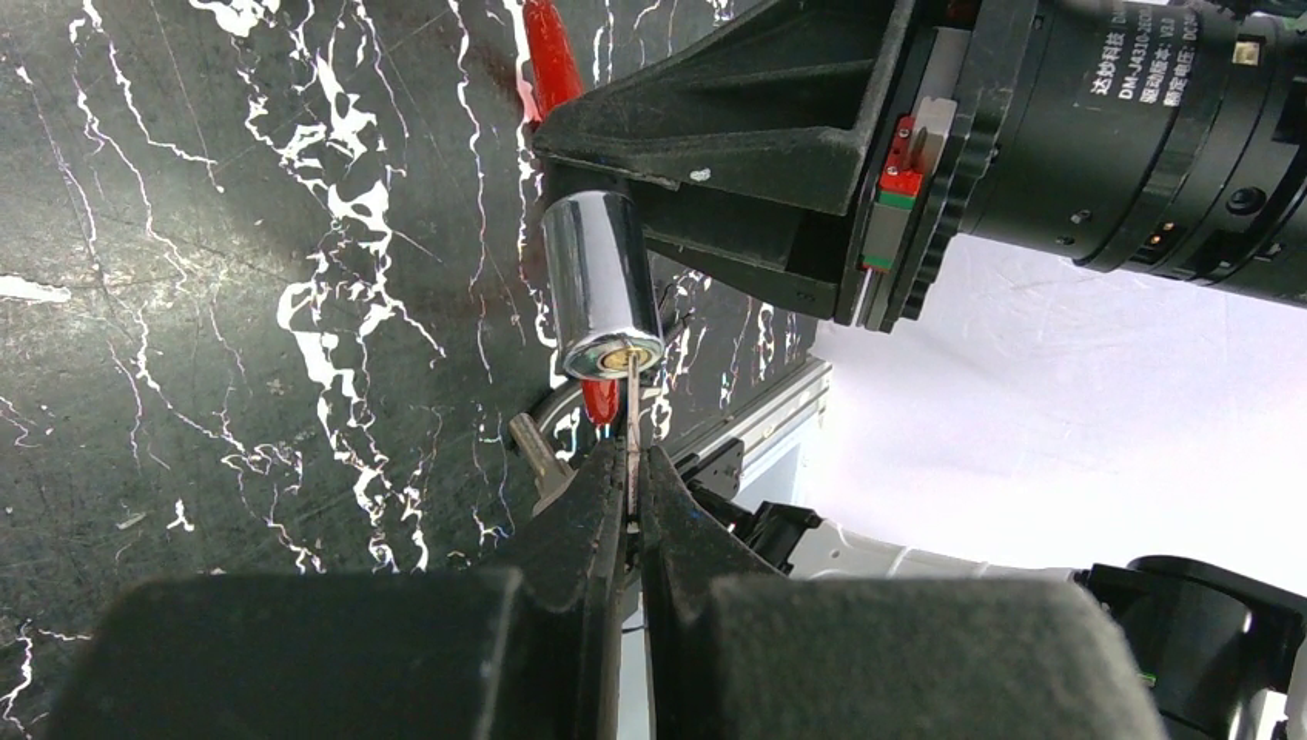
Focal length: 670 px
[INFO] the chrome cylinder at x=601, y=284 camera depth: 15 centimeters.
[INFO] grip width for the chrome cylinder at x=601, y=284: 2 centimeters.
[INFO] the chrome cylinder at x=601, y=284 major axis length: 5 centimeters.
